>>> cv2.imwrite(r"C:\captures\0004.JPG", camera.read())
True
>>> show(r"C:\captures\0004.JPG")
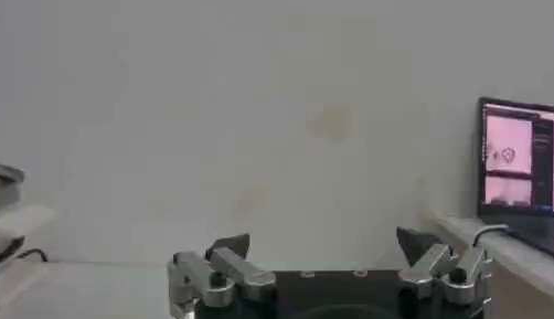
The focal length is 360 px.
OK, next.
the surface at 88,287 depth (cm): 63
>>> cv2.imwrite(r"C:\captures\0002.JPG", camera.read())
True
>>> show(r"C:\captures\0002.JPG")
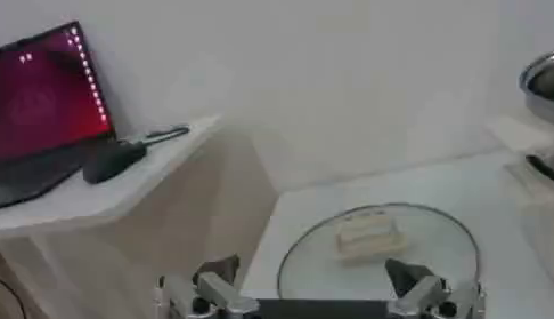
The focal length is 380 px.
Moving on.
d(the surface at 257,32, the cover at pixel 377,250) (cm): 46
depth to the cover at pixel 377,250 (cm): 51
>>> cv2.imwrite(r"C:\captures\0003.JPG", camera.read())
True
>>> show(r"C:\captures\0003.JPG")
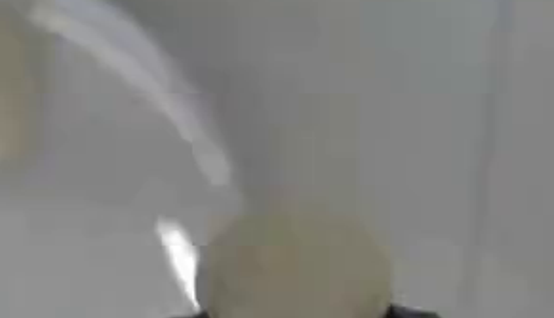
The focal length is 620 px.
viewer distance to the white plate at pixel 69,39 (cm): 30
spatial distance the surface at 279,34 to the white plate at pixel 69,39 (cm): 12
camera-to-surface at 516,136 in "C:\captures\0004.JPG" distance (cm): 72
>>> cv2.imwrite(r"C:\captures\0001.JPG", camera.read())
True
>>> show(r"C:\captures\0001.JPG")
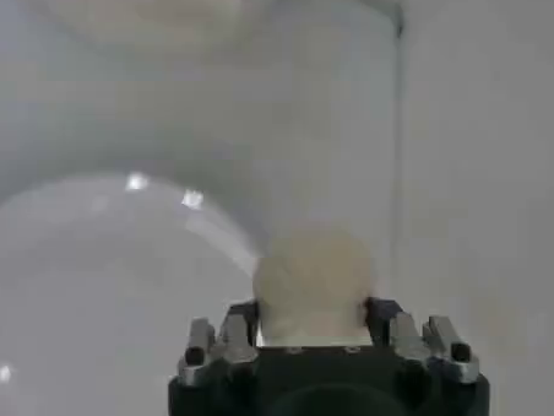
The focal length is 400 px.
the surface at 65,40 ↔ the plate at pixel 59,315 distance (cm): 25
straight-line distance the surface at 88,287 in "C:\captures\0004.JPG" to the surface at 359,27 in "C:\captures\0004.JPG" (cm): 68
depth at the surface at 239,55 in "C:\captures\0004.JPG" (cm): 69
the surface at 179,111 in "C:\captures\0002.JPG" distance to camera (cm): 84
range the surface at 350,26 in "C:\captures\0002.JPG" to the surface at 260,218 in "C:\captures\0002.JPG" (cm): 47
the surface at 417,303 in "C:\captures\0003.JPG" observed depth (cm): 39
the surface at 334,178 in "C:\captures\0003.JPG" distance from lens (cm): 37
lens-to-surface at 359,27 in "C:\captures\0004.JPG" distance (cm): 69
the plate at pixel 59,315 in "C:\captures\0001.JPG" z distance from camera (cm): 35
